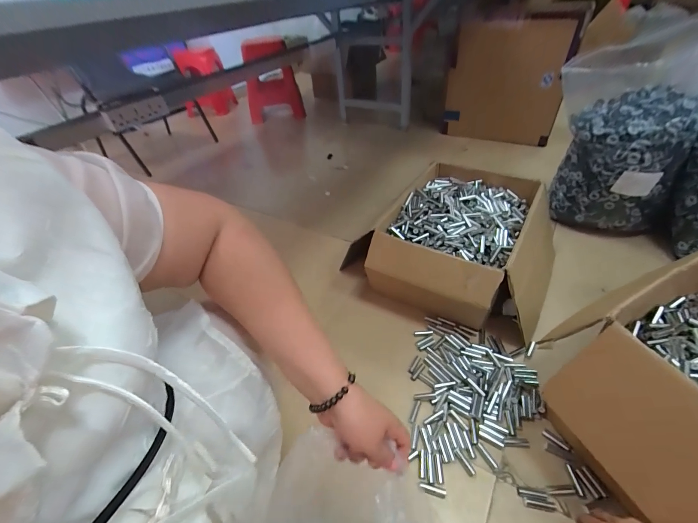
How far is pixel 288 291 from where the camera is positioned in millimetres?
341

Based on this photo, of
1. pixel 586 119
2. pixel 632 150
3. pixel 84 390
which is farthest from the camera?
pixel 586 119

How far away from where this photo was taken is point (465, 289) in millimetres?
704

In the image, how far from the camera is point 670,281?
2.284 feet

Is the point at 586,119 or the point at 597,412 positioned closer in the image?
the point at 597,412

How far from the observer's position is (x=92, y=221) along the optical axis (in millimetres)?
200

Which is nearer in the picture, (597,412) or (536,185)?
(597,412)

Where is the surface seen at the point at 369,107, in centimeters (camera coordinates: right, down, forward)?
(12.2, -91.8, 185.8)

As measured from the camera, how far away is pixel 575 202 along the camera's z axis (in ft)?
3.374

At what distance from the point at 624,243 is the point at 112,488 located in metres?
1.337

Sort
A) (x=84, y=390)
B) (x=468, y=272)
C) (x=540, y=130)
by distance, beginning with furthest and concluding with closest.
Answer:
(x=540, y=130), (x=468, y=272), (x=84, y=390)

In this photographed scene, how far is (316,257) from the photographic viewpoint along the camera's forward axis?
3.540 ft

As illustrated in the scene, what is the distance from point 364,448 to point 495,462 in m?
0.448

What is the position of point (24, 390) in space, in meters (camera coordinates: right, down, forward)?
(-0.151, 0.060, 0.145)

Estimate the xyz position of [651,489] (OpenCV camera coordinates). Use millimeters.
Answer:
(417, 314, 429)

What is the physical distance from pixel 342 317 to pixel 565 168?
2.934 feet

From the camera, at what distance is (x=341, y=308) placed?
0.965 metres

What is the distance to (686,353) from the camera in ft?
1.938

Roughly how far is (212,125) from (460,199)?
195.2 cm

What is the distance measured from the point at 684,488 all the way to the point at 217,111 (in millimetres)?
2714

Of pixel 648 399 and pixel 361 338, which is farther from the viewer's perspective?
pixel 361 338

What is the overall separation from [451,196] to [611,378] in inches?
24.27

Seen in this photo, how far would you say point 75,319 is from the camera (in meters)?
0.192
